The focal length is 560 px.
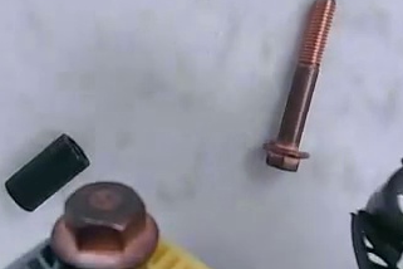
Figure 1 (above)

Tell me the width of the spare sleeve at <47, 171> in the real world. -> Roughly 0.017 meters.
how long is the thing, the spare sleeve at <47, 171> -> Roughly 0.038 meters.
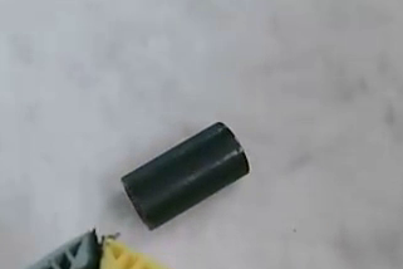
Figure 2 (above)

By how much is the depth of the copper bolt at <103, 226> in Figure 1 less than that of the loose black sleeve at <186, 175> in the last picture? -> 0.051 meters.
